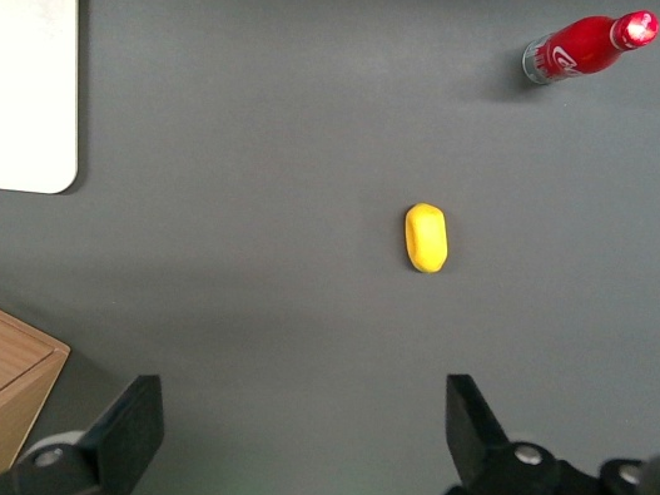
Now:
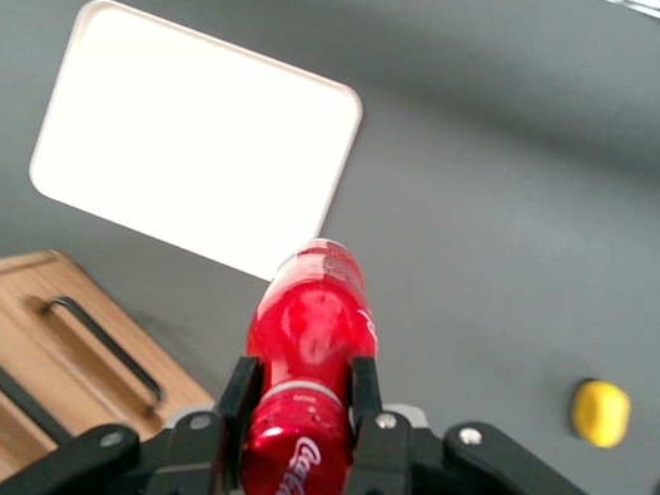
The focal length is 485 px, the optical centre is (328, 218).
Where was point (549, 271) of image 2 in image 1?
[336, 97]
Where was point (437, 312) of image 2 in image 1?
[233, 175]
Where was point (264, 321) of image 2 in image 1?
moved
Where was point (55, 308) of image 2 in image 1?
out of view
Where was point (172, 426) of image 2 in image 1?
on the gripper
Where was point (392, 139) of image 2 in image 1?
[125, 0]
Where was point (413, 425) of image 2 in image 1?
on the gripper
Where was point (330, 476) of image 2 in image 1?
moved
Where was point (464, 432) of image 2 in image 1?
on the gripper
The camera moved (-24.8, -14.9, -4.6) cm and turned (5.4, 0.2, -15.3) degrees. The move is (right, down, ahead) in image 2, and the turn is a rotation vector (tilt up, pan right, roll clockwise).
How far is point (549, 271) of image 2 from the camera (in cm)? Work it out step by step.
In image 1: (336, 97)
Lens distortion: small
Corrected for the turn = (336, 97) rotated by (-5.4, -0.2, 15.3) degrees = (359, 150)
Disparity in x = 359 - 549 = -190 px
Pixels from centre = 359 - 328 = 31 px
Depth = (focal length * move right - pixels from centre * move ahead) / disparity = (485 * (-24.8) - 31 * (-4.6)) / (-190) = (-12028 - (-142.6)) / (-190) = -11885.4 / (-190) = 62.6 cm
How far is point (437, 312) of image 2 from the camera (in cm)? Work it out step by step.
In image 1: (233, 175)
Lens distortion: small
Corrected for the turn = (233, 175) rotated by (-5.4, -0.2, 15.3) degrees = (240, 197)
Disparity in x = 240 - 437 = -197 px
Pixels from centre = 240 - 328 = -88 px
Depth = (focal length * move right - pixels from centre * move ahead) / disparity = (485 * (-24.8) - (-88) * (-4.6)) / (-197) = (-12028 - 404.8) / (-197) = -12432.8 / (-197) = 63.1 cm
